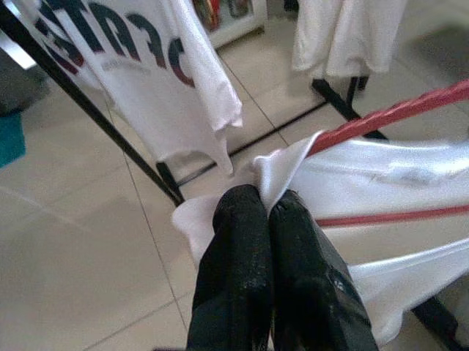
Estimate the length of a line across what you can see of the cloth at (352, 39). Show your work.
Physical size ≈ 23.6 cm
Opposite edges: (294, 39), (394, 39)
Size in pixels = 394 - 294 = 100 px
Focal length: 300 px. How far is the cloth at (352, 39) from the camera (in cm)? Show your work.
Depth = focal length · physical size / size in pixels = 300 · 23.6 / 100 = 70.8 cm
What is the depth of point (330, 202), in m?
0.106
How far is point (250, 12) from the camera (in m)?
1.251
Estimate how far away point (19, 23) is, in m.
0.420
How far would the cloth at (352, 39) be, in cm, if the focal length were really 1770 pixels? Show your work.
Depth = focal length · physical size / size in pixels = 1770 · 23.6 / 100 = 417.7 cm
